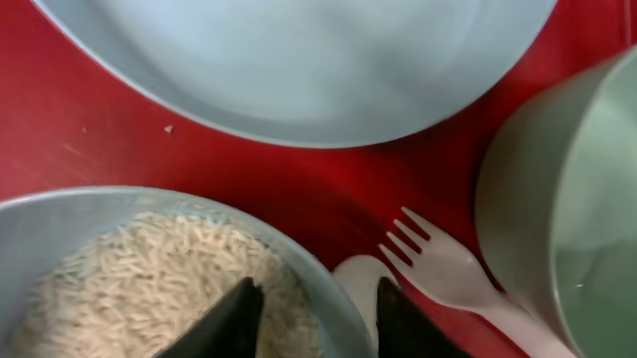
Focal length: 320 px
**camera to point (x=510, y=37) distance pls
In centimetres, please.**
11.0

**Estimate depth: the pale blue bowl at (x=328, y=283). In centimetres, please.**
10.0

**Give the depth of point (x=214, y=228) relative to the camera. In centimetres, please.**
10.0

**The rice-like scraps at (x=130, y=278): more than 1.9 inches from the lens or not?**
Yes

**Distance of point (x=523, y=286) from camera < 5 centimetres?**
No

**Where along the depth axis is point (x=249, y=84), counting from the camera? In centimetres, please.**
10.9

